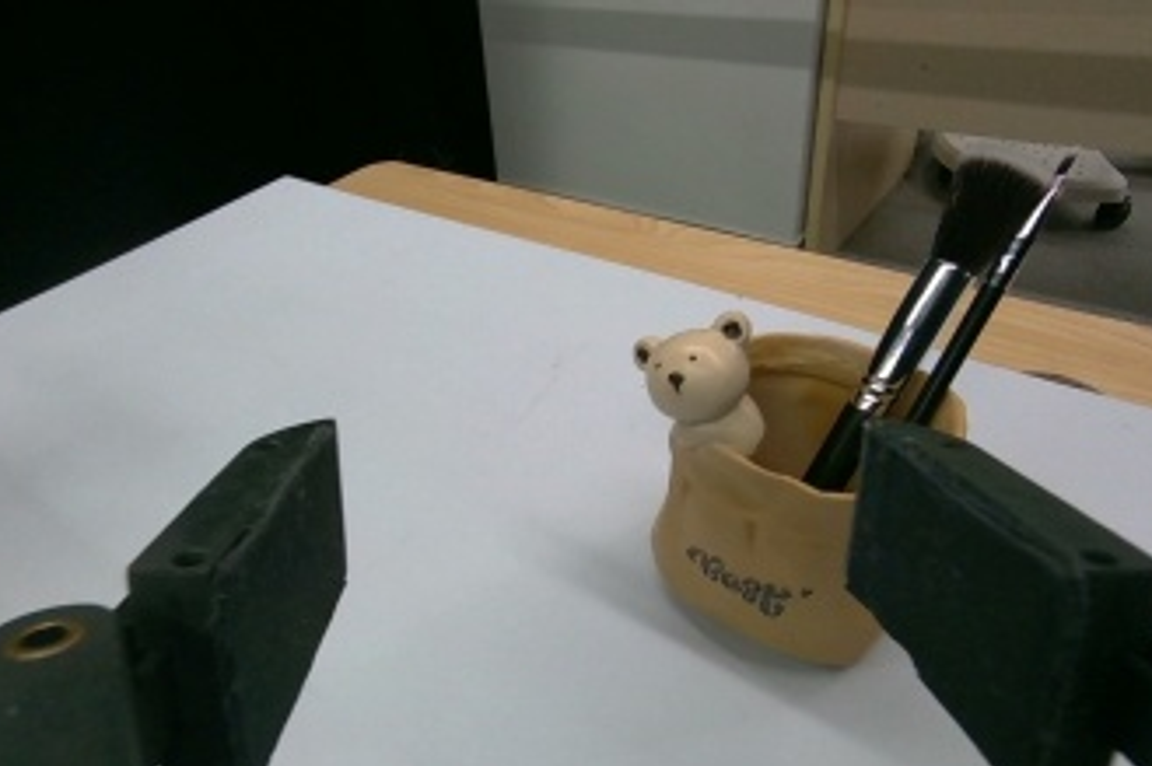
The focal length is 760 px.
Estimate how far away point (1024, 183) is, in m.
0.192
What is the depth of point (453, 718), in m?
0.236
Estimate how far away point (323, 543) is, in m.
0.091
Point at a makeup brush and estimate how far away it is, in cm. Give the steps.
Pixel: (992, 190)
Opposite edges: (823, 442), (1010, 167)
Span in pixels = √((1010 - 823)² + (442 - 167)²) = 333 px
Physical span ≈ 8.6 cm
Depth = focal length · physical span / span in pixels = 760 · 8.6 / 333 = 19.6 cm
